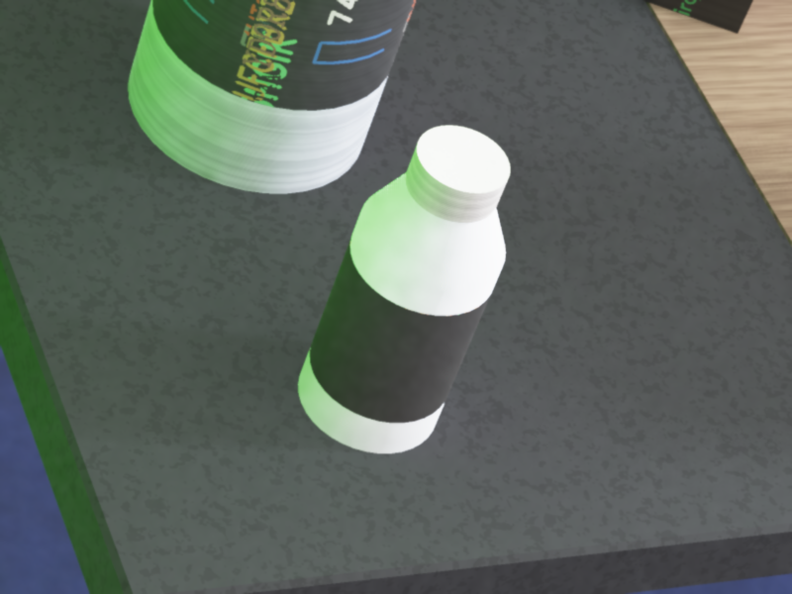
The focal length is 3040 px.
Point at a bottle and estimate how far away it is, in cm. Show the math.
Pixel: (409, 296)
Endpoints: (343, 260), (480, 316)
Span in the image = sqrt((480 - 343)**2 + (316 - 260)**2) = 148 px
Actual span ~ 4.7 cm
Distance from the camera = focal length * actual span / span in the image = 3040 * 4.7 / 148 = 96.5 cm
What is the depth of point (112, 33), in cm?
111.2
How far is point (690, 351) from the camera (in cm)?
107.7
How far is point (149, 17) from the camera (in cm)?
106.8
